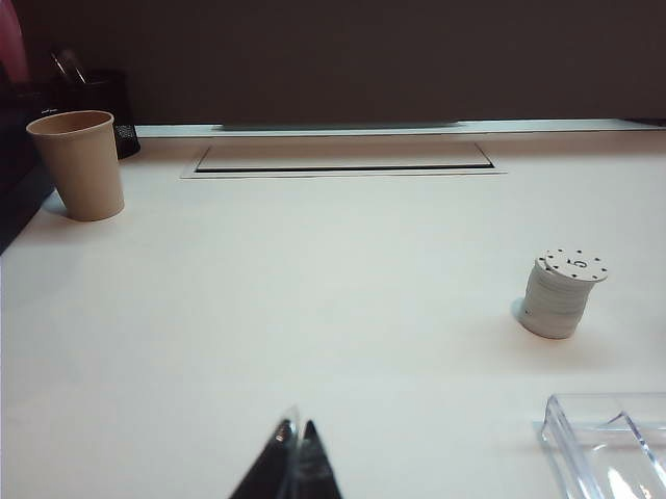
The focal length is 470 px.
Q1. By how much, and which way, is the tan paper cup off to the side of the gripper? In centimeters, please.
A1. 23.5 centimeters to the left.

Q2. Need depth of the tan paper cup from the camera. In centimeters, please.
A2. Approximately 42.9 centimeters.

